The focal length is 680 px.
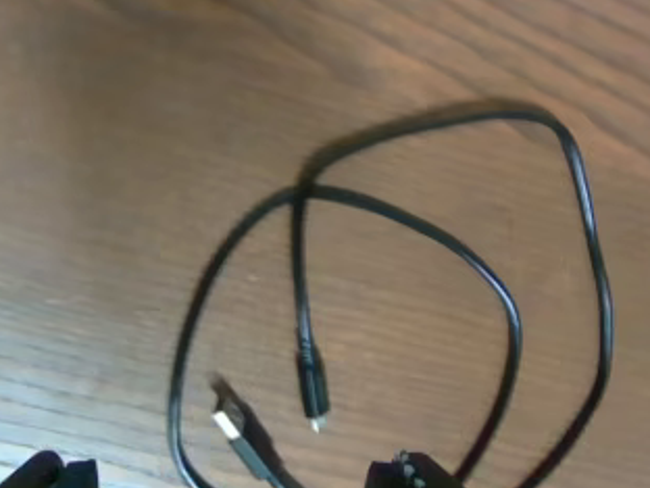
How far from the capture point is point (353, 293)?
278 millimetres

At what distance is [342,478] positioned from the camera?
10.95 inches

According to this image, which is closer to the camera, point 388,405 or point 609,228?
point 388,405

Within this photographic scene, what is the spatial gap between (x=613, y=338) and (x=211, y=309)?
0.19m

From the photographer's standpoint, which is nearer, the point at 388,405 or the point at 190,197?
the point at 190,197

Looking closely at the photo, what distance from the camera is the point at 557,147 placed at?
0.31 meters

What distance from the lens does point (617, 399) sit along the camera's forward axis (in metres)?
0.33

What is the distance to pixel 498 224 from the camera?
30.3 cm

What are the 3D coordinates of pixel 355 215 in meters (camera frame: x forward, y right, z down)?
(0.277, 0.011, -0.011)

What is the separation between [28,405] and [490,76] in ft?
0.75

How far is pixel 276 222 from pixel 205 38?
0.07 m

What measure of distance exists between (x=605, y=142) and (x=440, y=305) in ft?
0.36

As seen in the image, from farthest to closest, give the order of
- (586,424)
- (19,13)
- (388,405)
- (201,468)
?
(586,424) → (388,405) → (201,468) → (19,13)

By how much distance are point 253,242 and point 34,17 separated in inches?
4.49

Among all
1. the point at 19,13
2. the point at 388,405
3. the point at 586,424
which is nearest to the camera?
the point at 19,13

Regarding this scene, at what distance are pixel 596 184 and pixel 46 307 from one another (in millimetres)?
243

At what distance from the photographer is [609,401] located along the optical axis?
328 millimetres

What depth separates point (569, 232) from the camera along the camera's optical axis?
0.32m

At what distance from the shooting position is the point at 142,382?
0.808ft

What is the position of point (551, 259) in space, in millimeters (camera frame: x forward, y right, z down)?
(314, 98, 7)

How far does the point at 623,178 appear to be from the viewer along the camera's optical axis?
32.8 centimetres

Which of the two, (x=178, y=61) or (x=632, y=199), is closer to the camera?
(x=178, y=61)

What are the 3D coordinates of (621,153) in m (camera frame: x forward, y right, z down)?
(0.327, 0.132, -0.041)
